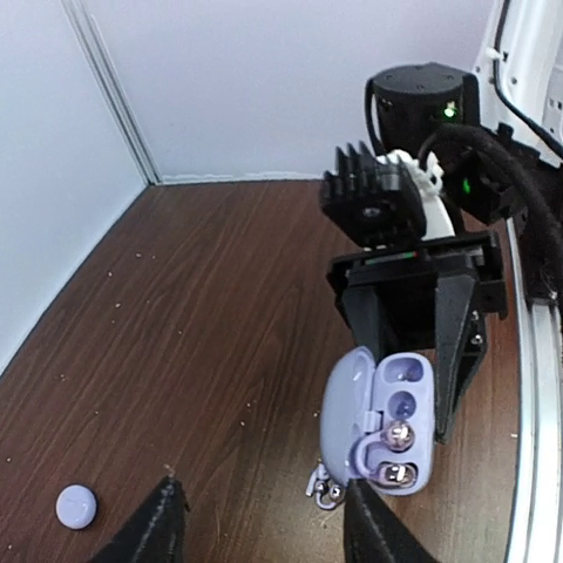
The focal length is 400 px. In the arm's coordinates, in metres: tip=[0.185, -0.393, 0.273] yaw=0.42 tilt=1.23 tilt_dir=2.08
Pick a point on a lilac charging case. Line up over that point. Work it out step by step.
Lilac charging case: pixel (365, 398)
Where the gripper would land: below the image
Offset right in the image: about 0.031 m
Offset up in the image: about 0.054 m
Image right, in the arm's axes = (cos(yaw), sin(yaw)) = (cos(0.42), sin(0.42)) = (0.913, 0.408)
Image up, in the arm's axes = (-sin(yaw), cos(yaw)) = (-0.408, 0.913)
Move = offset right * image right + offset up * image up = 0.031 * (0.913, 0.408) + 0.054 * (-0.408, 0.913) = (0.006, 0.062) m
Target = tip + move = (0.185, -0.393) + (0.006, 0.062) = (0.191, -0.331) m
Length of the move = sqrt(0.006^2 + 0.062^2) = 0.062 m
Lined up already (within 0.02 m)? 0.062 >= 0.02, so no
